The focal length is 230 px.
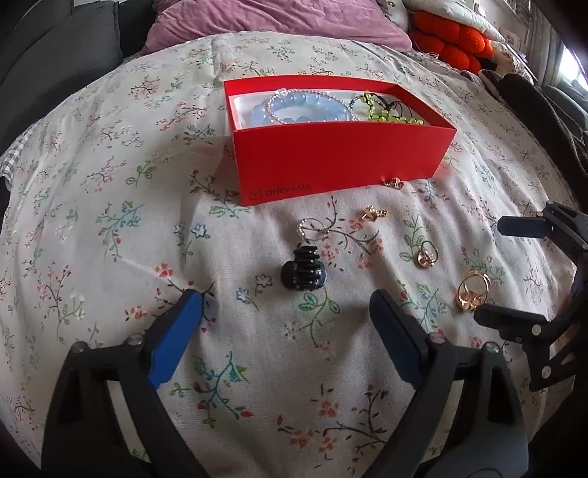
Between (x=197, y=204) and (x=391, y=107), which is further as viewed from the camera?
(x=391, y=107)

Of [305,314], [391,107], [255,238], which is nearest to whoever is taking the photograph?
[305,314]

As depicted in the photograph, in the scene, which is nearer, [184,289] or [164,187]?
[184,289]

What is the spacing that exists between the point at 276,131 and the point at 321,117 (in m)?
0.056

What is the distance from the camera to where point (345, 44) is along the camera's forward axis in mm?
338

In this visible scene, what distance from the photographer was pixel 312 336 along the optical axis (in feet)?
0.341

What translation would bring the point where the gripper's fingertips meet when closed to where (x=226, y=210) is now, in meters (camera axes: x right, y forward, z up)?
(-0.037, 0.010, 0.048)

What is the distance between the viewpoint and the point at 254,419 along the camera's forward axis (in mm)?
76

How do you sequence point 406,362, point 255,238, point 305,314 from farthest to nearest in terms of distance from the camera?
point 255,238 → point 305,314 → point 406,362

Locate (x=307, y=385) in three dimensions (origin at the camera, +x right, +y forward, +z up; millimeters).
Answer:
(11, 89, -73)

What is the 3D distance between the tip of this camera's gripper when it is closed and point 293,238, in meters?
0.032

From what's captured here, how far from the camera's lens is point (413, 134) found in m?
0.131

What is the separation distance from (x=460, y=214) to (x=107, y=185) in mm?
307

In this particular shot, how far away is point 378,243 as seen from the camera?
0.448 ft

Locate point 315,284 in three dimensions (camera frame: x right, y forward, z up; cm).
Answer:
(1.6, 11.3, -2.7)

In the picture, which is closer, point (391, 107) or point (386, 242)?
point (386, 242)

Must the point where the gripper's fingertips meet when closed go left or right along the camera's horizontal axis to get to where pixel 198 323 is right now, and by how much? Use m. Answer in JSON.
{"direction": "left", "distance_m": 0.042}

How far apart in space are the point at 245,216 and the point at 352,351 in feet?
0.331

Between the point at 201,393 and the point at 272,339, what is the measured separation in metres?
0.045

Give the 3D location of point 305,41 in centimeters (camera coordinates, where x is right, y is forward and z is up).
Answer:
(4.1, 31.7, 36.1)

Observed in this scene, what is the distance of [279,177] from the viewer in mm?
136

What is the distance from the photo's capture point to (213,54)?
0.890 feet

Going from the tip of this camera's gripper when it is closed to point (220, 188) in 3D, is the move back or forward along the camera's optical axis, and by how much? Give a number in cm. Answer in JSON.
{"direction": "forward", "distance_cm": 1.9}

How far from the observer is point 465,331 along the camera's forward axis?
4.01 inches

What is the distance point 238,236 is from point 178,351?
0.244 ft

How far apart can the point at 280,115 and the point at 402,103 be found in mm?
136

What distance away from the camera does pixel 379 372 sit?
9.2 cm
